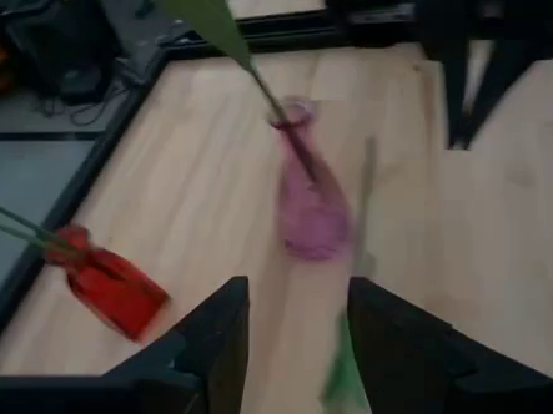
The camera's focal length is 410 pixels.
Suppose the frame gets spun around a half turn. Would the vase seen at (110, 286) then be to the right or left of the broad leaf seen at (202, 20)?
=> right
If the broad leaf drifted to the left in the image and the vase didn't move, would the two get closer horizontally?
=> yes
